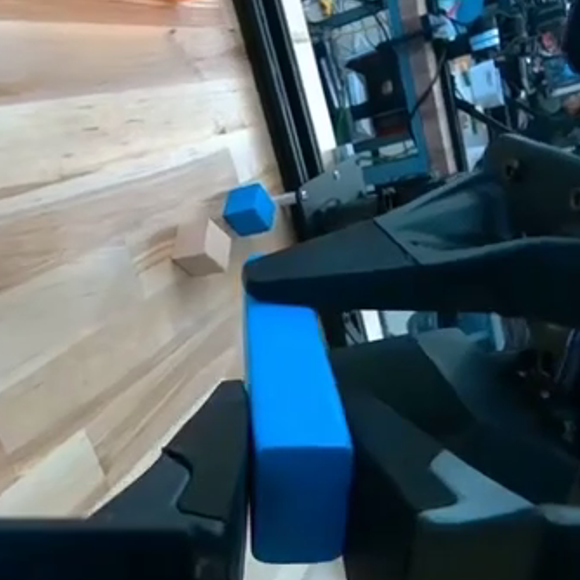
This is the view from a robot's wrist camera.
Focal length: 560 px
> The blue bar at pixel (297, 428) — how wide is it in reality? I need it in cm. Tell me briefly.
Measured across, the blue bar at pixel (297, 428) comes to 1.4 cm.
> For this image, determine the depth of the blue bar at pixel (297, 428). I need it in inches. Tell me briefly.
The z-distance from the camera to the blue bar at pixel (297, 428) is 3.2 in.
